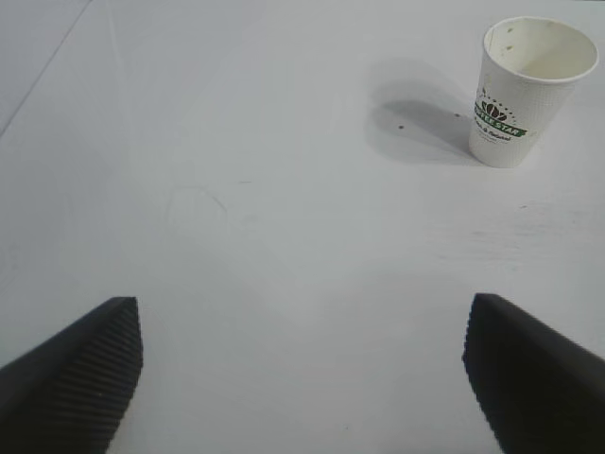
Next: depth of point (324, 43) minus depth of point (452, 338). Report lengths in metres. Return JSON.
Answer:
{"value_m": 0.21}
I want to know how far point (149, 285) is from point (79, 40). Report lengths in metres. Return JSON.
Answer:
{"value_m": 0.36}
What distance separates point (579, 230) from the camera? Report lengths in metres. Return JSON.
Answer:
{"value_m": 0.42}
